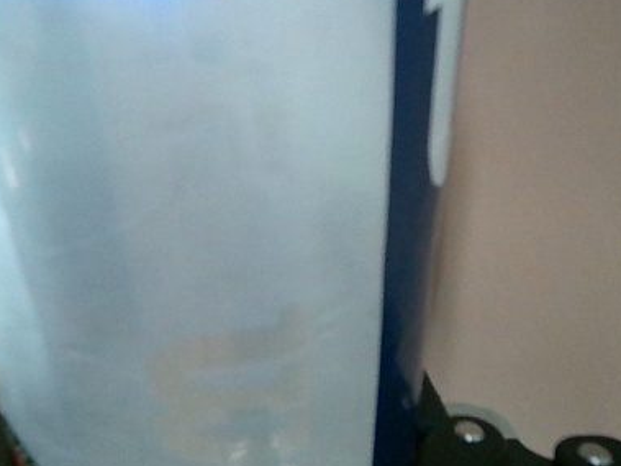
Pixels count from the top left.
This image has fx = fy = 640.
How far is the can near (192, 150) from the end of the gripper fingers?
82 millimeters

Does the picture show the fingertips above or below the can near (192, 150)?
below

